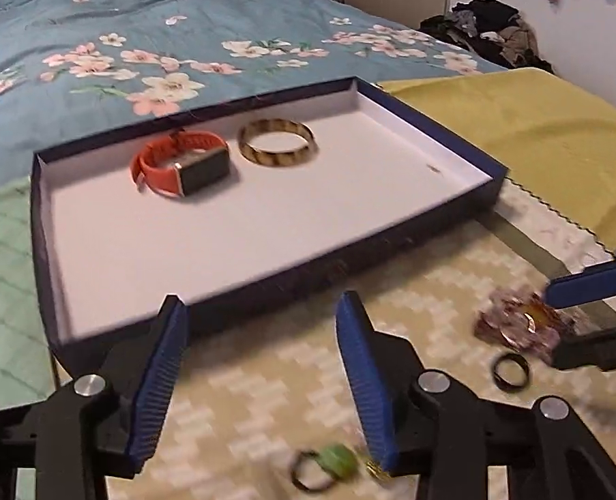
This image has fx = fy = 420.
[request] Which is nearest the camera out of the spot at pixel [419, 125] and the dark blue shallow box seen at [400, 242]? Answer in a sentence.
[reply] The nearer one is the dark blue shallow box seen at [400, 242].
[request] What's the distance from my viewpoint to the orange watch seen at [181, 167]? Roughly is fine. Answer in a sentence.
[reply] I'd estimate 262 mm.
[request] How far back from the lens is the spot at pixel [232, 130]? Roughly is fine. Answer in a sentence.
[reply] The camera is 336 mm from the spot at pixel [232, 130].
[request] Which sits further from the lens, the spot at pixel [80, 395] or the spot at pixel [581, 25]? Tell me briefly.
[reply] The spot at pixel [581, 25].
